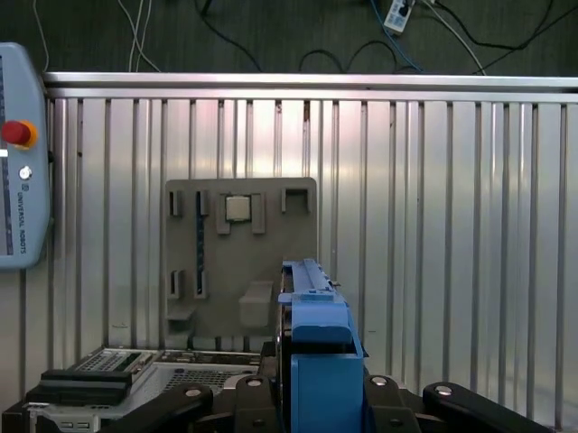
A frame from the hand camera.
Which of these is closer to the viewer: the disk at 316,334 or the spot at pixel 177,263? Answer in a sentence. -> Of the disk at 316,334 and the spot at pixel 177,263, nearest the camera position is the disk at 316,334.
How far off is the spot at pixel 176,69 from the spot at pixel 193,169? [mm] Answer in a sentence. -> A string stretched from the spot at pixel 193,169 to the spot at pixel 176,69 would measure 1024 millimeters.
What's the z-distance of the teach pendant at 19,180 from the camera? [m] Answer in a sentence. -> In this image, the depth of the teach pendant at 19,180 is roughly 0.46 meters.
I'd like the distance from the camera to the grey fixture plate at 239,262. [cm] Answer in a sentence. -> Measured from the camera, the grey fixture plate at 239,262 is 49 centimeters away.
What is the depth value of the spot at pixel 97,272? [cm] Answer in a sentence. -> Seen from the camera, the spot at pixel 97,272 lies at a depth of 50 centimeters.
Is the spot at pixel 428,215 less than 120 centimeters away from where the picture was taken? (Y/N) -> Y
